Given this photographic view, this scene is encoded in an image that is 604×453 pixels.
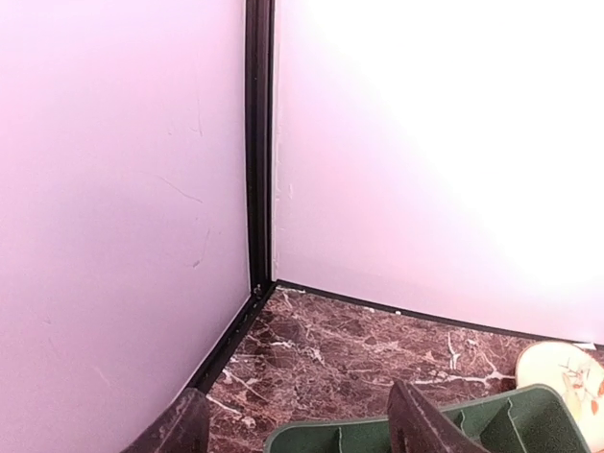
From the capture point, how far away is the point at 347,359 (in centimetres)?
40.1

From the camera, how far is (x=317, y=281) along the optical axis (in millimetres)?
521

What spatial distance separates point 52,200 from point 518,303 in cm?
57.1

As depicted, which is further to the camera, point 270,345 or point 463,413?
point 270,345

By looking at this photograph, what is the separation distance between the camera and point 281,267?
1.741ft

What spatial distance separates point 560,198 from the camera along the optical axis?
341 mm

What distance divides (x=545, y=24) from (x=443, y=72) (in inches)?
5.86

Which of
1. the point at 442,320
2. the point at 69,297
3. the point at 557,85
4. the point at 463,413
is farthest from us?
the point at 442,320

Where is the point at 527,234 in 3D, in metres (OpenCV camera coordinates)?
(0.308, 0.010, 0.378)

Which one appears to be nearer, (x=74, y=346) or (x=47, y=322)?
(x=47, y=322)

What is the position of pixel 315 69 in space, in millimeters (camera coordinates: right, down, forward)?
(18, -193, 376)

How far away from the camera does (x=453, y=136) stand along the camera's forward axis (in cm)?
36.1

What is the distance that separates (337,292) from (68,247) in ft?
1.327

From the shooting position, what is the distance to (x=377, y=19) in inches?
12.79

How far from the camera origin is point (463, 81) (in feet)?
1.073

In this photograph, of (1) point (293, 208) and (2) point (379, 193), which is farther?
(1) point (293, 208)

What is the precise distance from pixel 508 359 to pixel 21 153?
1.884 ft

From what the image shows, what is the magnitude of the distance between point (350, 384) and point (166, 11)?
435mm

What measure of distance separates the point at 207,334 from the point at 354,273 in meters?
0.232

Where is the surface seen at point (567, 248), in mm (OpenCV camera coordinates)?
(377, 30, 363)

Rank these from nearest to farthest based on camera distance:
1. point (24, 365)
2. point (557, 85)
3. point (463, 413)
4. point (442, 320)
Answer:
point (24, 365) → point (463, 413) → point (557, 85) → point (442, 320)

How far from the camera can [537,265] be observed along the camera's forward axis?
0.391 metres

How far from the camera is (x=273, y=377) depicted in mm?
371
